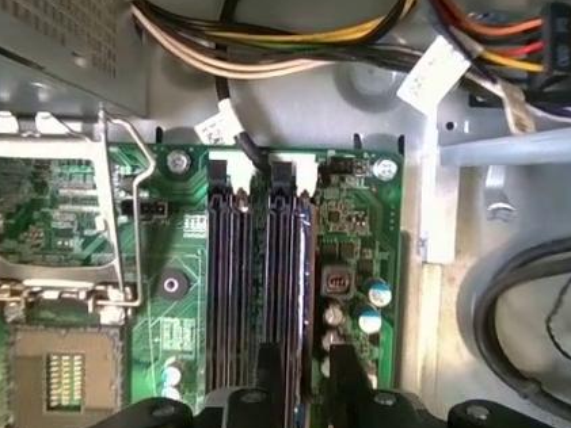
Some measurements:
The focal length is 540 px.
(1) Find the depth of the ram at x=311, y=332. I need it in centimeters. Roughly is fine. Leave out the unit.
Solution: 18
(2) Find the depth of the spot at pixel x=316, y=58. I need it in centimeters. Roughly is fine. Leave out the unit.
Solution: 19
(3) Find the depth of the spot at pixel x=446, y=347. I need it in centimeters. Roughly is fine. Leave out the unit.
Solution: 21
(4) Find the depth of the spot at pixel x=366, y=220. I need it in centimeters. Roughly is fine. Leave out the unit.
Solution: 19
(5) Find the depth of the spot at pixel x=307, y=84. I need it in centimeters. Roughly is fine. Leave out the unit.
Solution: 20
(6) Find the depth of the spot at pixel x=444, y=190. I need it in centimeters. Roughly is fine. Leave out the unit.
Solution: 20
